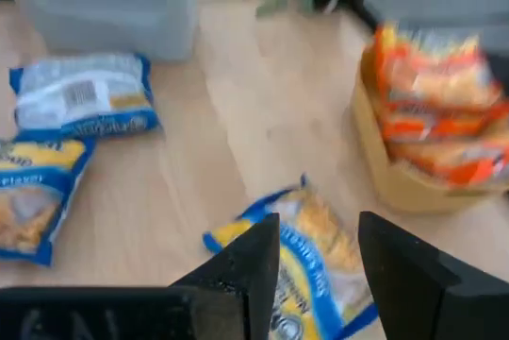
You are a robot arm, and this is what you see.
the orange Maruchan packet at <498, 159> distance along gripper axis (cm)	16
gripper lateral delta to the orange Maruchan packet at <498, 159> (cm; positive means left)	-17
in-plane offset from the gripper's centerline to the pale grey plastic bin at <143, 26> (cm; count left and up as positive)	[+18, +9]
depth at the pale grey plastic bin (cm)	35
